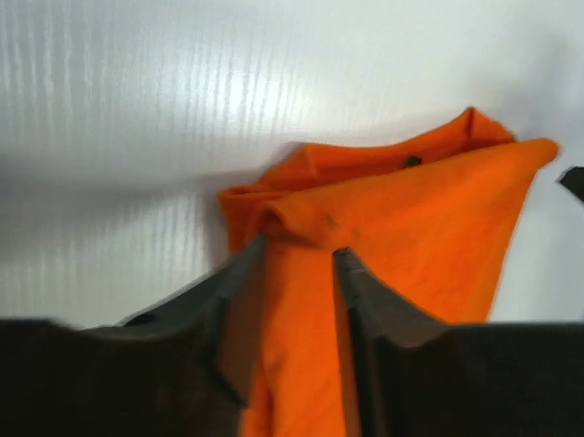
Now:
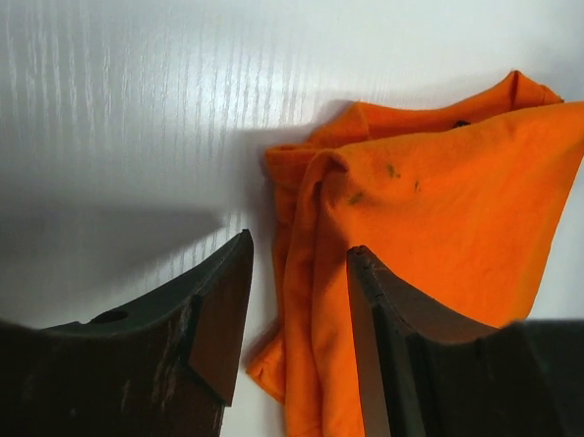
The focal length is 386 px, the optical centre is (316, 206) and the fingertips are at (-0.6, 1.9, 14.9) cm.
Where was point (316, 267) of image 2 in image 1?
[261, 296]
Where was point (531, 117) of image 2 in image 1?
[477, 159]
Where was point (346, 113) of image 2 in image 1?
[296, 156]
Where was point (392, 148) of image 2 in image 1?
[333, 198]
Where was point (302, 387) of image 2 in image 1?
[254, 402]
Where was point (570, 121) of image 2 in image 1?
[516, 158]
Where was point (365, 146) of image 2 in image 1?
[305, 197]
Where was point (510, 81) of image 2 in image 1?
[466, 117]
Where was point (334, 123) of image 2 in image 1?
[285, 164]
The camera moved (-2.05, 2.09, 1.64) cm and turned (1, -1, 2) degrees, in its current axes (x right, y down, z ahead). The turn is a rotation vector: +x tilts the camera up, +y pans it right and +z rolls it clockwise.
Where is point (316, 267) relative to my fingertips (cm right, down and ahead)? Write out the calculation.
Match in image 1: (261, 296)
Lens distortion: small
Corrected for the turn = (261, 296) rotated by (-1, 1, -2) degrees = (271, 305)
Shift in x = 271 − 316 = -45 px
Pixels from centre = 271 − 316 = -45 px
Depth = (focal length × move right − pixels from centre × move ahead) ÷ shift = (386 × (-2.05) − (-45) × 1.64) ÷ (-45) = (-791.3 − (-73.8)) ÷ (-45) = -717.5 ÷ (-45) = 15.9 cm
Right of the camera = (x − centre x) × depth ÷ focal length = (316 − 316) × 15.9 ÷ 386 = 0.0 cm
Down from the camera = (y − centre y) × depth ÷ focal length = (267 − 206) × 15.9 ÷ 386 = 2.5 cm
From the fingertips = (right, down, depth) − fingertips = (0.0, 2.5, 15.9) − (-0.6, 1.9, 14.9) = (0.6, 0.6, 1.0) cm
Between the fingers? maybe
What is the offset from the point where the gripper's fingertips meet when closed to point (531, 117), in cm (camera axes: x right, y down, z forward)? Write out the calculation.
Match in image 1: (477, 159)
Lens distortion: small
Corrected for the turn = (477, 159) rotated by (-1, 1, -2) degrees = (483, 160)
Shift in x = 483 − 531 = -48 px
Pixels from centre = 483 − 316 = 167 px
Depth = (focal length × move right − pixels from centre × move ahead) ÷ shift = (386 × (-2.05) − 167 × 1.64) ÷ (-48) = (-791.3 − 273.88) ÷ (-48) = -1065.18 ÷ (-48) = 22.2 cm
Right of the camera ≈ 12.6 cm
Down from the camera ≈ -5.1 cm
From the fingertips = (right, down, depth) − fingertips = (12.6, -5.1, 22.2) − (-0.6, 1.9, 14.9) = (13.2, -7.0, 7.3) cm
Between the fingers? no
